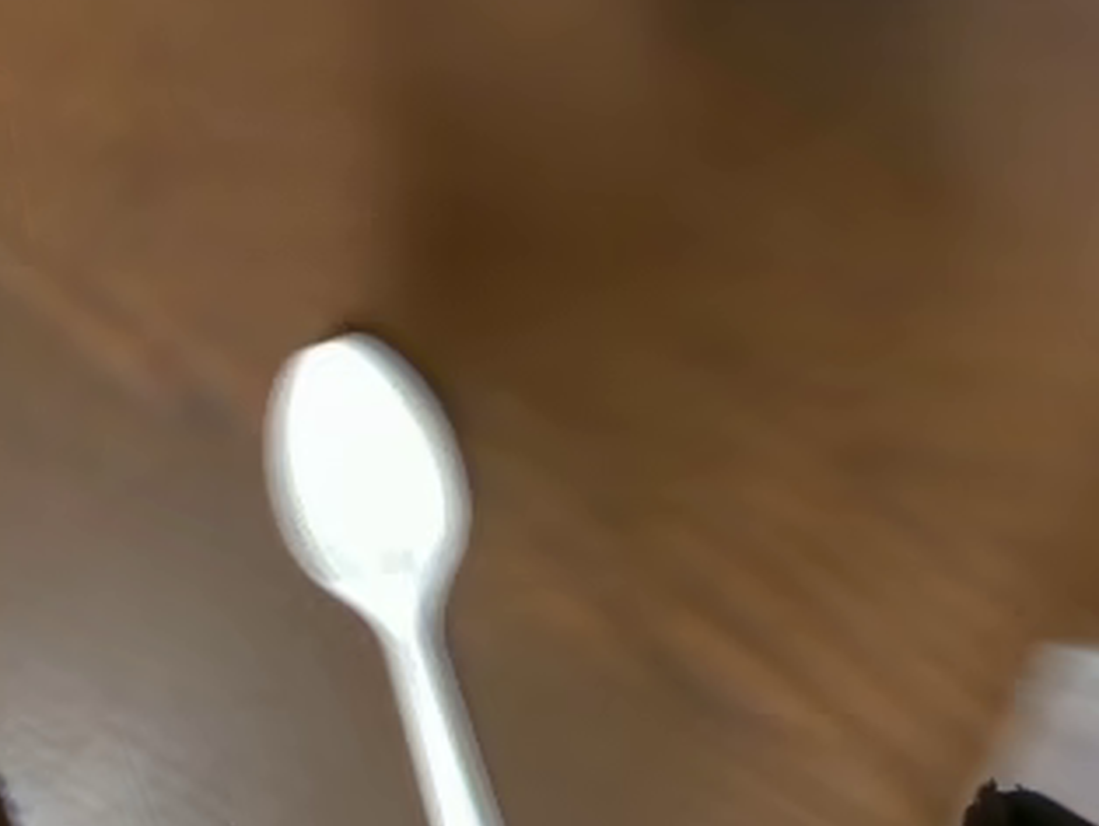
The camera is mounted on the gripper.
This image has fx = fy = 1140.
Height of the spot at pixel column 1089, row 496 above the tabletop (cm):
0.0
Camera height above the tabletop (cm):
27.2
